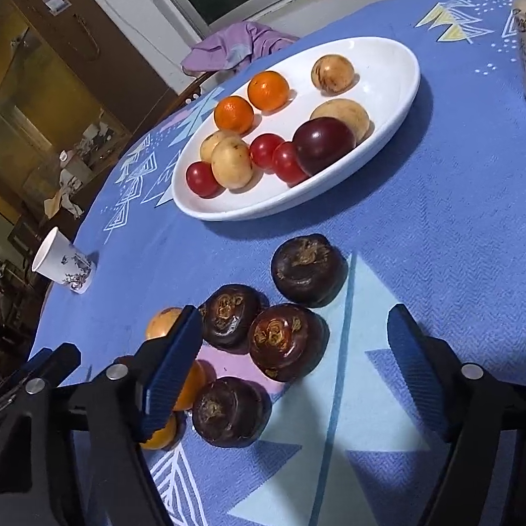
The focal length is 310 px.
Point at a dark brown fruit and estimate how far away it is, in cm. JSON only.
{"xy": [307, 266], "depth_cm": 16.8}
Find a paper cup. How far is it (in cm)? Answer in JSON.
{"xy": [57, 259], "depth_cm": 31.9}
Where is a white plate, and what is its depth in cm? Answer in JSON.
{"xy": [385, 65], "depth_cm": 25.9}
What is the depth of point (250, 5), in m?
1.138
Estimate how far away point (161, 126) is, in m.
0.586
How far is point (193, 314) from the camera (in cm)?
10.5
